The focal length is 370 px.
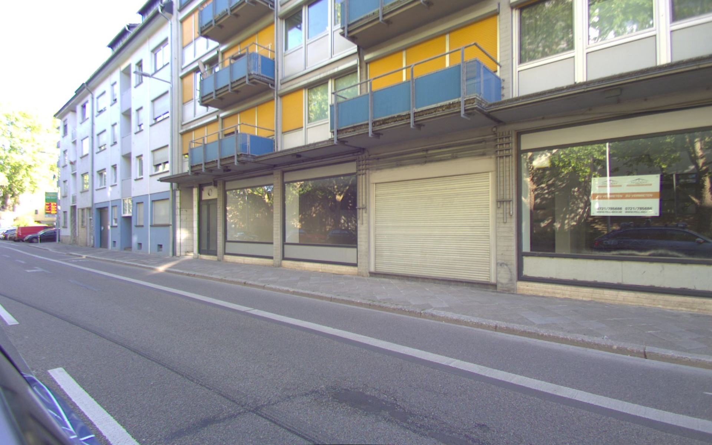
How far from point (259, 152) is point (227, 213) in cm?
432

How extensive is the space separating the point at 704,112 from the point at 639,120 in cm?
82

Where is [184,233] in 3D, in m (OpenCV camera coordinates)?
(-8.33, 0.61, 18.61)

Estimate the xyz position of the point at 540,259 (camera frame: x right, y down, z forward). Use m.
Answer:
(3.87, 0.76, 7.54)

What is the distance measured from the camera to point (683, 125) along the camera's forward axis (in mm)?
6112

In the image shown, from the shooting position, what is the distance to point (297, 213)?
44.6 ft

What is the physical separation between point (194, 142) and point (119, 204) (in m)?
11.1

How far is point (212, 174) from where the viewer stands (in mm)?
15105

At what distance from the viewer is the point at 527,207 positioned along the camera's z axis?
8.06 meters

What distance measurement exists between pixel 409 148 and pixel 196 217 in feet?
38.4

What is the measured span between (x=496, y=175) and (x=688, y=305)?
389cm

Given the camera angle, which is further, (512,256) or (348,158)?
(348,158)

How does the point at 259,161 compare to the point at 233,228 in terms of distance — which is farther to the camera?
the point at 233,228

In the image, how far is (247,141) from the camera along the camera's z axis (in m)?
12.5

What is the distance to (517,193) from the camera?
776cm

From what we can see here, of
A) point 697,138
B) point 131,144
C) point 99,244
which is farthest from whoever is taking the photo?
point 99,244

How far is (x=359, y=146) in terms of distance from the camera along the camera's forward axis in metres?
10.2

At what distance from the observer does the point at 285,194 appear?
43.1 feet

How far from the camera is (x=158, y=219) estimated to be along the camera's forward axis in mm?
20509

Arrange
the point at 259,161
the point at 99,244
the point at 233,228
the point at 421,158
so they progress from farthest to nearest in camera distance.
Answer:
1. the point at 99,244
2. the point at 233,228
3. the point at 259,161
4. the point at 421,158

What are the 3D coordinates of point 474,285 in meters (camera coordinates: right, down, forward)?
(2.83, 1.42, 8.41)

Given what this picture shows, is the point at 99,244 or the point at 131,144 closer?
the point at 131,144

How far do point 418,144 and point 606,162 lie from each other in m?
6.45
